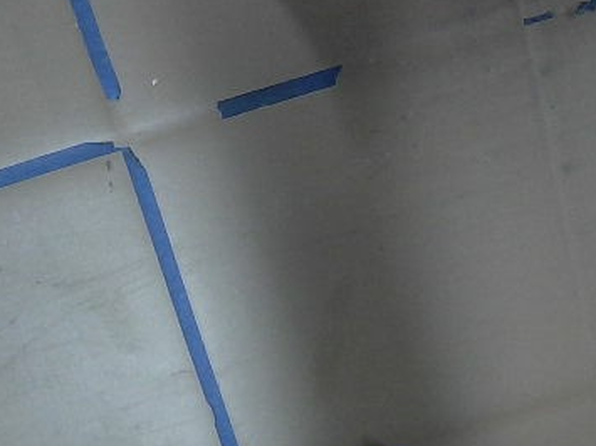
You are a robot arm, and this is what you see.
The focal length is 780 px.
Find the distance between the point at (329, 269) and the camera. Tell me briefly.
About 18.7 inches from the camera.
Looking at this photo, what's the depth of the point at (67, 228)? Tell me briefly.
18.3 inches from the camera.
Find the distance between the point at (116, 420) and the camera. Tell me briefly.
Somewhere near 19.1 inches.
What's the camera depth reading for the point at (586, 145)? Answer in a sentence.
The depth is 18.6 inches.
